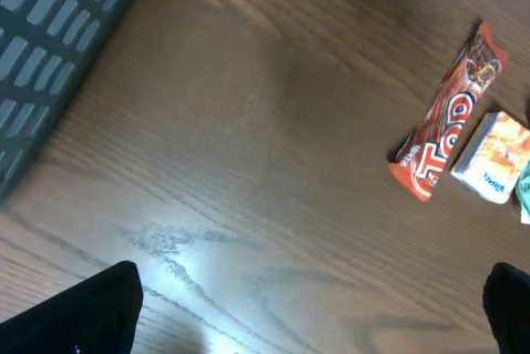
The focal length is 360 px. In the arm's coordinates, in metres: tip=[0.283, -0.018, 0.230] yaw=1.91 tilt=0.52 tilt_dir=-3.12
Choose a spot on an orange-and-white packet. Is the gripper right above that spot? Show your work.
Orange-and-white packet: pixel (416, 169)
Going straight down, the gripper lands at: (264, 200)
Error right in the image ≈ 0.137 m
Error up in the image ≈ 0.030 m
Image right, in the arm's axes = (cos(yaw), sin(yaw)) = (cos(1.91), sin(1.91)) = (-0.333, 0.943)
Image up, in the arm's axes = (-sin(yaw), cos(yaw)) = (-0.943, -0.333)
Move = error right * image right + error up * image up = 0.137 * (-0.333, 0.943) + 0.030 * (-0.943, -0.333) = (-0.074, 0.119) m
Target = tip + move = (0.283, -0.018) + (-0.074, 0.119) = (0.209, 0.101) m
Length of the move = sqrt((-0.074)^2 + 0.119^2) = 0.140 m
Lined up (within 0.02 m)? 0.140 >= 0.02, so no
